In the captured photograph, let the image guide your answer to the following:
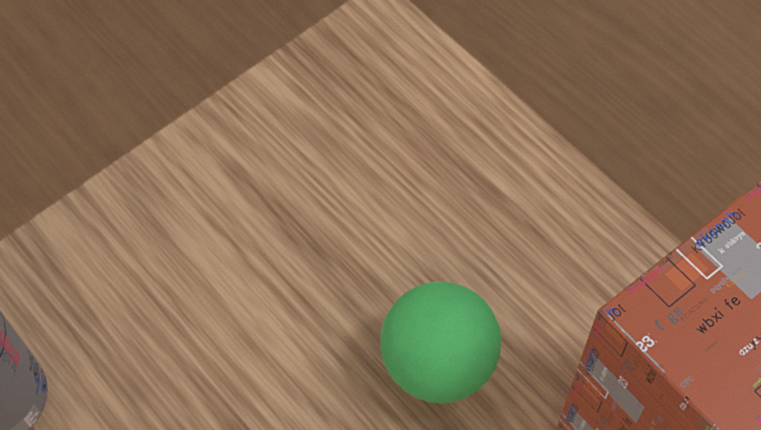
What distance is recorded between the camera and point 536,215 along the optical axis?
616 millimetres

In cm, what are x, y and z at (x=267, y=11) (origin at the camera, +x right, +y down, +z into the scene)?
(-14.3, -25.9, 149.7)

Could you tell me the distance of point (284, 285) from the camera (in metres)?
0.60

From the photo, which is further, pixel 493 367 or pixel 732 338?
pixel 493 367

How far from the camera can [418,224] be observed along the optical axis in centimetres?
61.5

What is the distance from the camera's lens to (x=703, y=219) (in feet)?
4.40

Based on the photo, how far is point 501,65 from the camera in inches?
57.08

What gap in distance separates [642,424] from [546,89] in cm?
102.9

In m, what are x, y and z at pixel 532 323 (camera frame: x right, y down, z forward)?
(0.076, 0.054, 0.587)

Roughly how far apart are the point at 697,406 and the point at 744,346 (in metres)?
0.03

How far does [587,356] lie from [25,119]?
1.12 meters

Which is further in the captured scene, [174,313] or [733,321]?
[174,313]

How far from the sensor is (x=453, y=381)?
52.9cm

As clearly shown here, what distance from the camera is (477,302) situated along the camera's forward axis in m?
0.54

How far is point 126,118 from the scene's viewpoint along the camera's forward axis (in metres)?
1.42

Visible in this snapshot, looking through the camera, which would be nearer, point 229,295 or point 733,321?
point 733,321

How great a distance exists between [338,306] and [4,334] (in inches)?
6.47

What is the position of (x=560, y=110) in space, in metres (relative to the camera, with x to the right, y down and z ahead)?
(0.216, -0.126, 1.417)

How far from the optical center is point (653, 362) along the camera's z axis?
396 millimetres

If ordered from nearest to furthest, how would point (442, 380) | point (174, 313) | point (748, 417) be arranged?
point (748, 417)
point (442, 380)
point (174, 313)

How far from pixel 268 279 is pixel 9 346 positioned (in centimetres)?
13.8

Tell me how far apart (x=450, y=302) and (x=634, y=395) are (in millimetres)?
126

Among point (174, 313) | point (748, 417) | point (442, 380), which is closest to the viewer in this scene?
point (748, 417)
